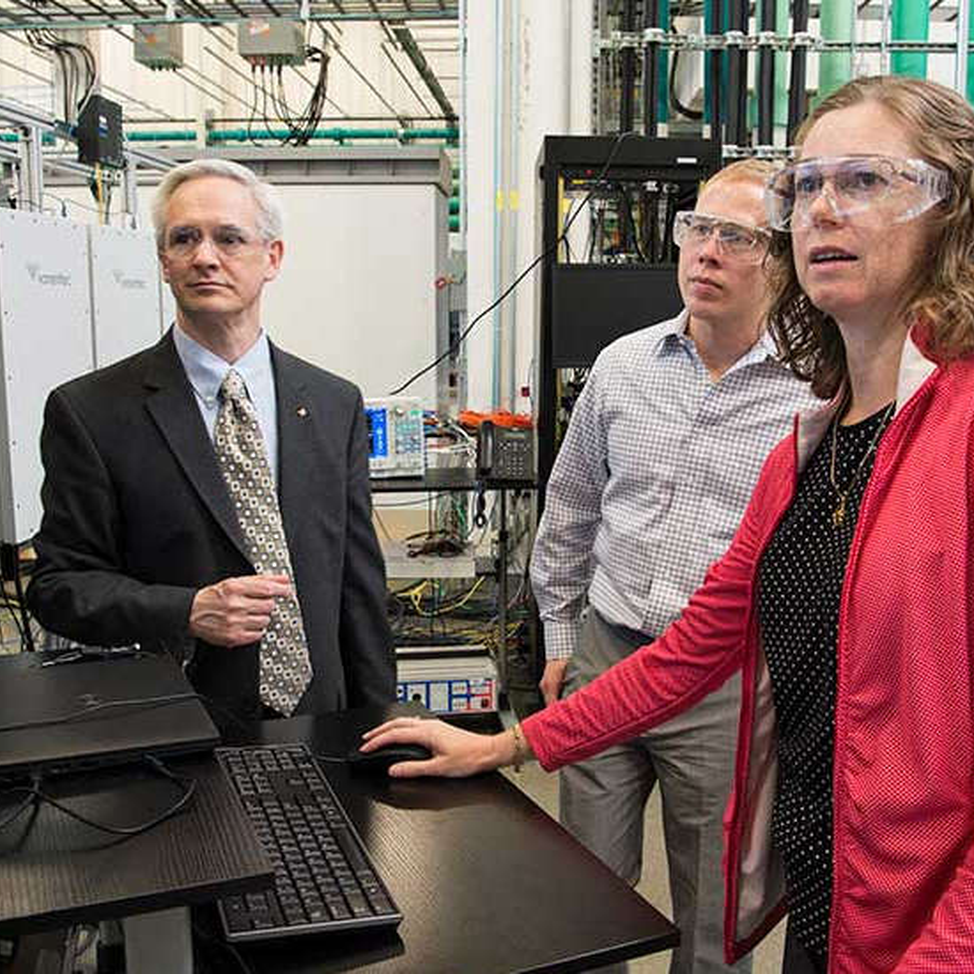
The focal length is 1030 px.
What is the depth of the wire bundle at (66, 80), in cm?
402.0
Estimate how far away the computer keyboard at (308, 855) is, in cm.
91.7
